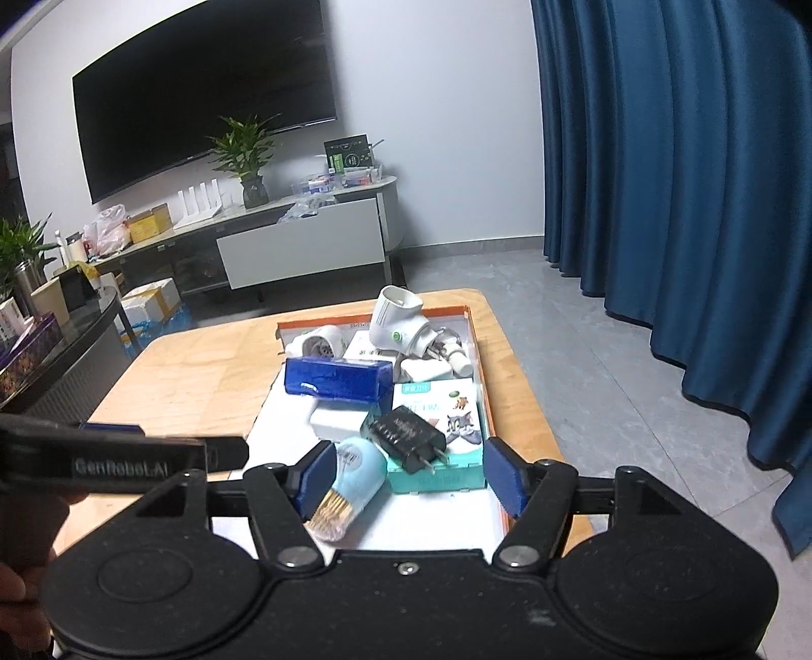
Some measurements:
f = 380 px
Operator: If the low TV cabinet near (305, 244) stays put, which way does the teal cartoon box near (442, 411) go to reach it, right or left?
Robot: left
Operator: What camera-frame translation would place the toothpick jar near (350, 483) exactly where the teal cartoon box near (442, 411) is (left/right, up/down, forward/back)? Answer in millimetres.
Robot: right: 62, up: 37 and forward: 59
Operator: Is the width of the black charger under 30 mm?
Robot: No
Operator: In the displayed image, does the toothpick jar lie down or up relative to the low TV cabinet near (305, 244)?
Robot: down
Operator: To get the toothpick jar over to the low TV cabinet near (305, 244), would it have to move closer to the camera or farther from the camera?
Robot: farther
